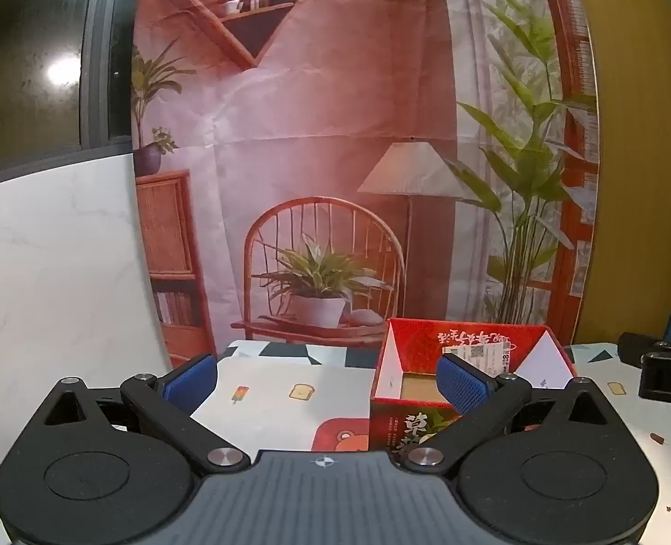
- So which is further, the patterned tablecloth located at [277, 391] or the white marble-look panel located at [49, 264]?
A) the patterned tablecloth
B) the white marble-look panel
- B)
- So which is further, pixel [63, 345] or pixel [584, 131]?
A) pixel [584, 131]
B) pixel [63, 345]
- B)
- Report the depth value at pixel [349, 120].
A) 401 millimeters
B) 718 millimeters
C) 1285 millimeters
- B)
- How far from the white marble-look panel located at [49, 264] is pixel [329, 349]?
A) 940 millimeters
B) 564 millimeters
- A)
